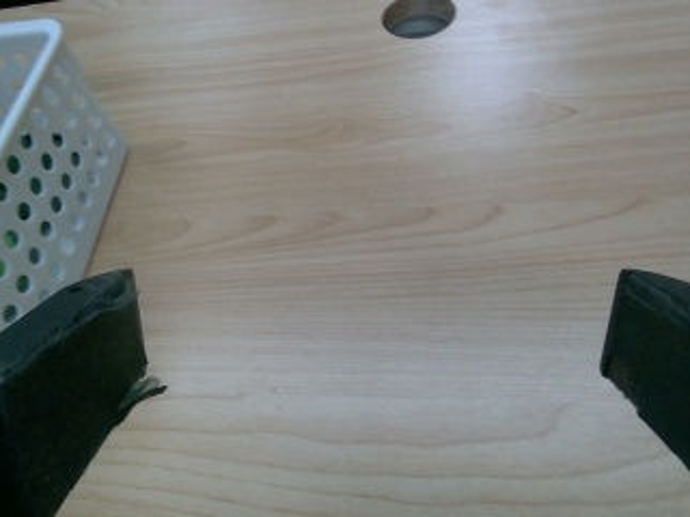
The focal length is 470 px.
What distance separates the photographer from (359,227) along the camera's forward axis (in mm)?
242

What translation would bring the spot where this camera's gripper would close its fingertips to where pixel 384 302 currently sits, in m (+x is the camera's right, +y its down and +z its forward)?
(0.013, 0.012, 0.107)

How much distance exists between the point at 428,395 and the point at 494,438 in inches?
1.18

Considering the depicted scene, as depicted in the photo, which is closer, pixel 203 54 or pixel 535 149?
pixel 535 149

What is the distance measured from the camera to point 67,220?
0.24 metres

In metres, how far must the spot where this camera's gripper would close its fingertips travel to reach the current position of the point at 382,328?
0.10

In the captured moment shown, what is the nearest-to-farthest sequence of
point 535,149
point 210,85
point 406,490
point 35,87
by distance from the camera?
point 406,490 < point 35,87 < point 535,149 < point 210,85

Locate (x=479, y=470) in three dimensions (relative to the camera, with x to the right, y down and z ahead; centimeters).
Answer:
(5.2, 8.1, 17.9)

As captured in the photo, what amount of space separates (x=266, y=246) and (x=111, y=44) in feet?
0.81

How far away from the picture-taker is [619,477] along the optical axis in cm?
17.2

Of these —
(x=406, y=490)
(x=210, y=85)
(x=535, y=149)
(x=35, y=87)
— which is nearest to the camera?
(x=406, y=490)

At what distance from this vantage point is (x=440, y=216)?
238mm

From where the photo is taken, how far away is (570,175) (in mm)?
238

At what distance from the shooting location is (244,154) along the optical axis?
0.28 metres

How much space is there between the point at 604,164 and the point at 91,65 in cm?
35.9

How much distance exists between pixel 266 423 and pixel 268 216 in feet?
0.36

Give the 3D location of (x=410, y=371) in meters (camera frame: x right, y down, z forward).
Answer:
(0.028, 0.049, 0.202)

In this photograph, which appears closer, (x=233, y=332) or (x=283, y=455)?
(x=283, y=455)

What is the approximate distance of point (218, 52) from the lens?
335mm

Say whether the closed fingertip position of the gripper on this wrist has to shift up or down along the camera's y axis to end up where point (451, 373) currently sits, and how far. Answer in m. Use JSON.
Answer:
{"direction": "down", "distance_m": 0.040}

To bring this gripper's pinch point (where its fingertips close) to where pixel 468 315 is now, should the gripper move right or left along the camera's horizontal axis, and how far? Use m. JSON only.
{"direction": "right", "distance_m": 0.049}

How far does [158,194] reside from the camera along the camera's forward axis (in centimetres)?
27.5

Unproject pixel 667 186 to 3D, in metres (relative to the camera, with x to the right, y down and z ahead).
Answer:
(0.154, -0.035, 0.227)

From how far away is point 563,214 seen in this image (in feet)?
0.75

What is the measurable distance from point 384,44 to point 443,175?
117 mm

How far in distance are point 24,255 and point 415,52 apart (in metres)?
0.25

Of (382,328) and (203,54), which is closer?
(382,328)
